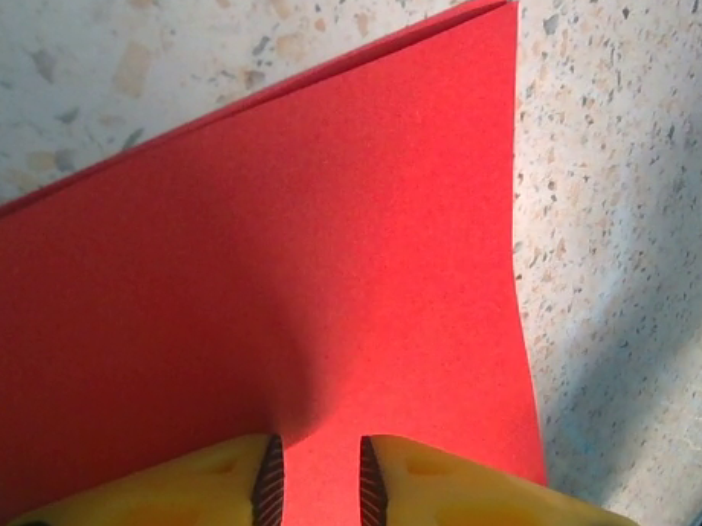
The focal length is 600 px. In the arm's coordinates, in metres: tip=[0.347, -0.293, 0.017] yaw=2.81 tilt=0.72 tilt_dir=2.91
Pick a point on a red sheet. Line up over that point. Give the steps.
Red sheet: pixel (289, 267)
Going straight down, the gripper lands at: (296, 443)
Gap right in the image: about -0.001 m
Gap up in the image: about 0.033 m
Image right, in the arm's axes = (cos(yaw), sin(yaw)) = (cos(2.81), sin(2.81)) = (-0.946, 0.326)
Image up, in the arm's axes = (-sin(yaw), cos(yaw)) = (-0.326, -0.946)
Move = gap right * image right + gap up * image up = -0.001 * (-0.946, 0.326) + 0.033 * (-0.326, -0.946) = (-0.010, -0.032) m
New position = tip + move = (0.347, -0.293) + (-0.010, -0.032) = (0.337, -0.325) m
Length of the move = sqrt((-0.010)^2 + (-0.032)^2) = 0.034 m
Lined up before the move (within 0.02 m)? 0.034 >= 0.02, so no
